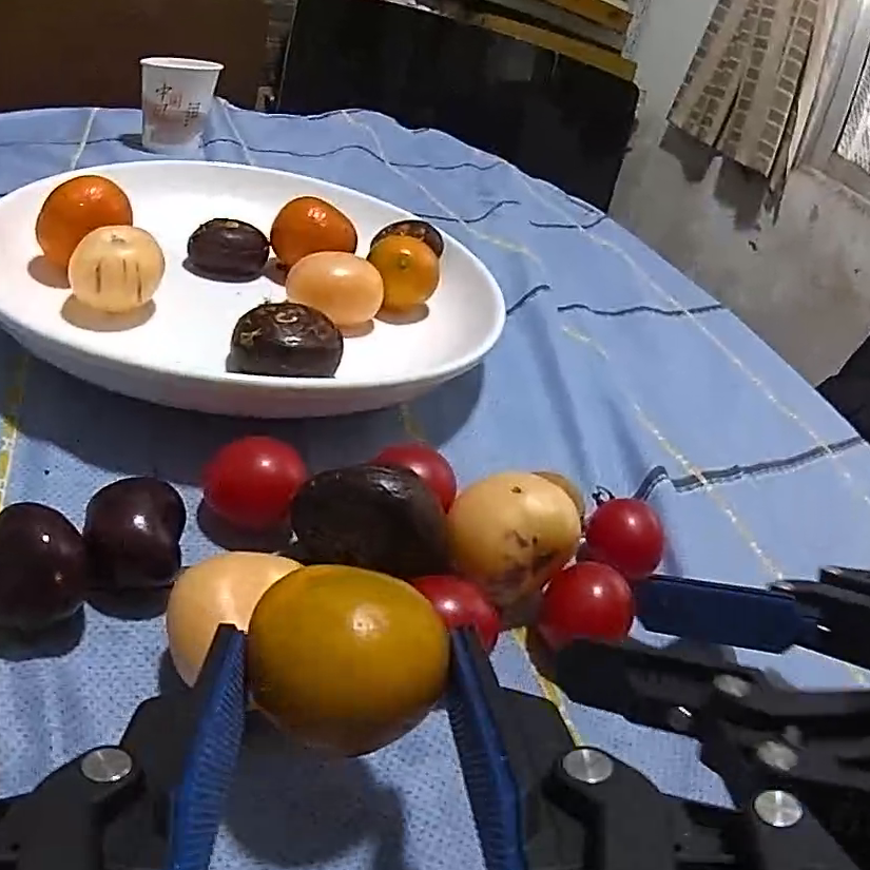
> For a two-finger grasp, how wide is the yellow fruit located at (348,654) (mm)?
37 millimeters.
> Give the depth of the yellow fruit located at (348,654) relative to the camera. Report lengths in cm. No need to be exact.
11 centimeters.
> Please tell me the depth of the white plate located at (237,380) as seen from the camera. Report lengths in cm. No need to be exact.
19 centimeters.
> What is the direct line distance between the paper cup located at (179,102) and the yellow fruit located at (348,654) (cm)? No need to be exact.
52 centimeters.
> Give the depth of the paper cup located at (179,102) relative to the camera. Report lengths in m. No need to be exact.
0.47 meters.
